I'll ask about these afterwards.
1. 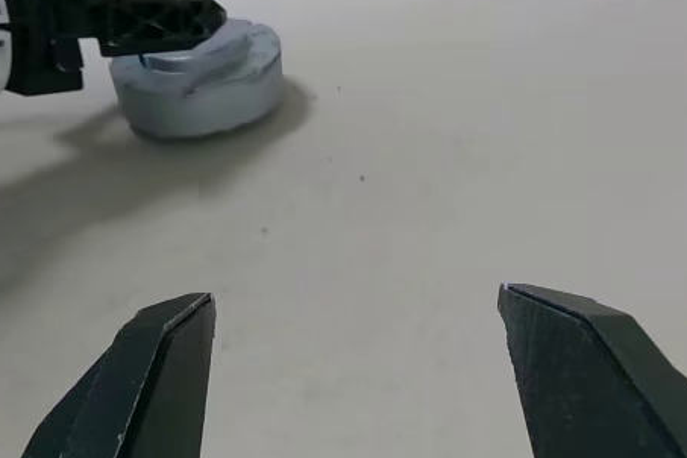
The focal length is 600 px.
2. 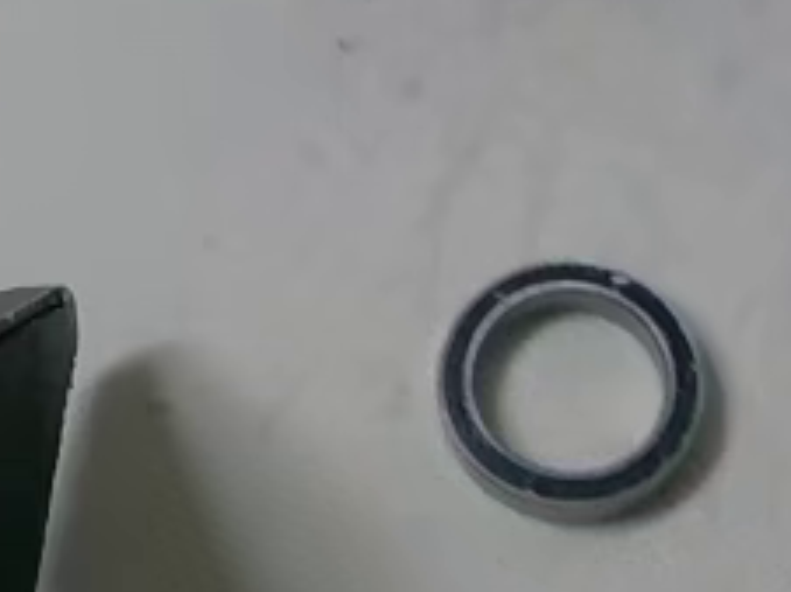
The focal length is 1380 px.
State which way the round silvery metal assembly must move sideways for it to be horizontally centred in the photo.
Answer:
Left.
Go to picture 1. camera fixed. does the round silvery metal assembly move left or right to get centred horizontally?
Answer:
Right.
